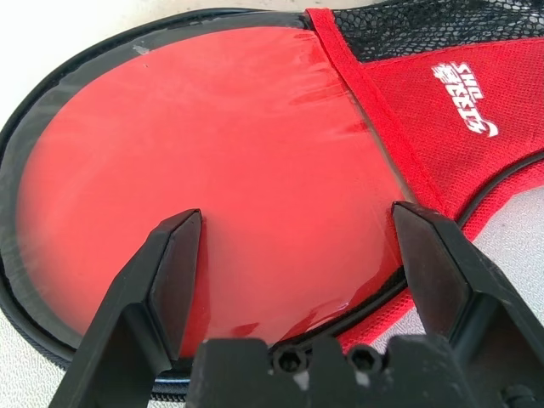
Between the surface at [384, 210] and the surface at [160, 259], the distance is 8 centimeters.
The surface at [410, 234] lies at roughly 10 centimeters from the camera.
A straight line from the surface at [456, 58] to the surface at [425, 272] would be 12 centimeters long.
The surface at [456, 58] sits 16 centimeters from the camera.
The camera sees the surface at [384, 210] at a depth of 13 centimeters.
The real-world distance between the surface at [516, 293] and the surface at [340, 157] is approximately 8 centimeters.
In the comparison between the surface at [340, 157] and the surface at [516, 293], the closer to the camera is the surface at [516, 293].
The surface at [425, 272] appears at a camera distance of 9 centimeters.
